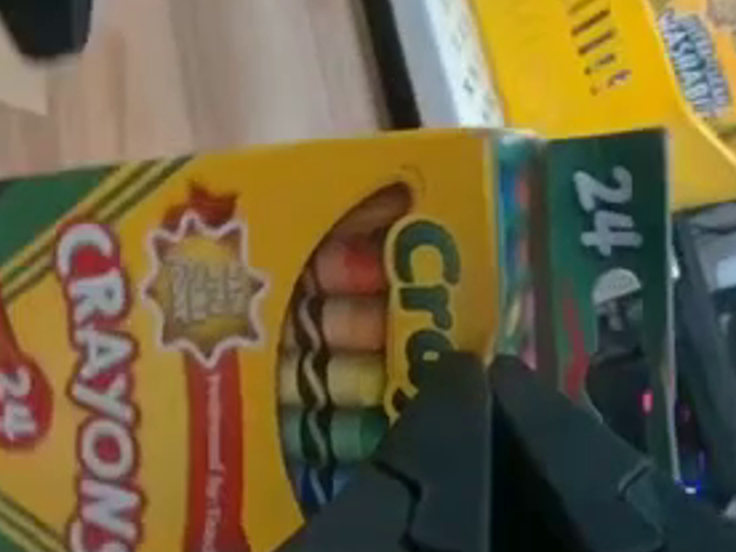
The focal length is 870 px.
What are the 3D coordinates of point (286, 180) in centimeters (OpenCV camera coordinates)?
(-1.1, -1.3, 12.0)

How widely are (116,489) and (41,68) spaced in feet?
0.74

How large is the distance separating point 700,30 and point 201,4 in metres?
0.23

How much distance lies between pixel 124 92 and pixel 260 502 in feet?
0.86

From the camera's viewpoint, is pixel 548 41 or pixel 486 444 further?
pixel 548 41

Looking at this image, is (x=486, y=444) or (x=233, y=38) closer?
(x=486, y=444)

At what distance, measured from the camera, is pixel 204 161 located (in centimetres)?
12.6

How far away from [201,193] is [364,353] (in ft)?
0.11

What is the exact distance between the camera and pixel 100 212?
0.435 ft

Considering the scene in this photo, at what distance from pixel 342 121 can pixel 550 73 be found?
8.72 inches

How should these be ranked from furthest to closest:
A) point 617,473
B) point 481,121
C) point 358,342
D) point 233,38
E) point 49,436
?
point 233,38 → point 481,121 → point 49,436 → point 358,342 → point 617,473

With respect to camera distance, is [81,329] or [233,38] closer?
[81,329]

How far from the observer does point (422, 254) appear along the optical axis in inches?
4.45

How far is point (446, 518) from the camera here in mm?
65

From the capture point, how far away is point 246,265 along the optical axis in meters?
0.12

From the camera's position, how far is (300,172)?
0.393 feet

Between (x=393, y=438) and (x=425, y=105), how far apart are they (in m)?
0.19

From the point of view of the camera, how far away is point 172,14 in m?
0.39

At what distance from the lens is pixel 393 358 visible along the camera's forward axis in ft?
0.38

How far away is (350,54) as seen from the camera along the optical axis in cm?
52.3

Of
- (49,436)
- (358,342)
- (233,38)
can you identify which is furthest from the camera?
(233,38)

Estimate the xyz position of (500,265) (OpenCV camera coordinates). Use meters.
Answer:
(0.017, -0.001, 0.111)

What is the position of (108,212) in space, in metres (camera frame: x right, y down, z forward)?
(-0.039, -0.010, 0.132)
